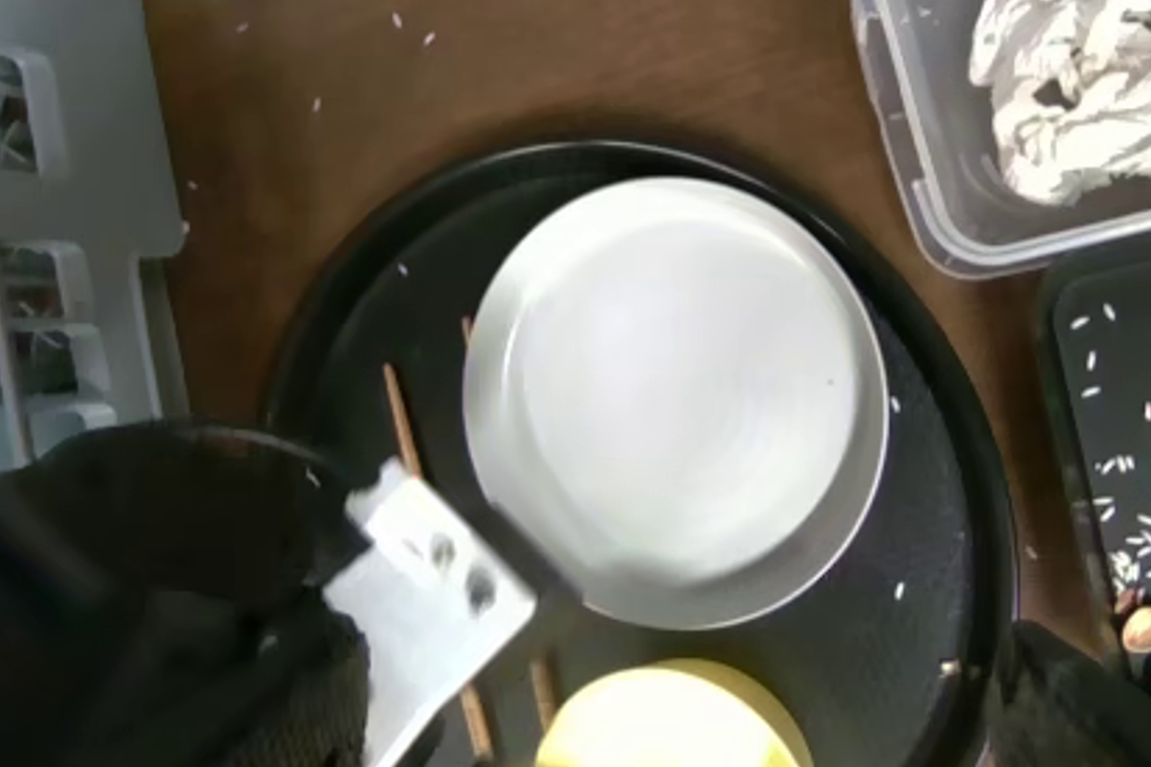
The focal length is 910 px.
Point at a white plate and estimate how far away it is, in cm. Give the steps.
Position in the image: (675, 414)
Edge pixels: (527, 236), (833, 561)
Size in the image = √((833 - 527)² + (561 - 236)²) = 446 px
Real size ≈ 18.7 cm
Distance = focal length × real size / size in the image = 910 × 18.7 / 446 = 38.2 cm
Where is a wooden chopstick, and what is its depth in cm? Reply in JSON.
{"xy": [391, 386], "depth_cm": 43.7}
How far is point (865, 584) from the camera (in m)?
0.364
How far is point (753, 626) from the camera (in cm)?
38.1
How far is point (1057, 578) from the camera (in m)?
0.343
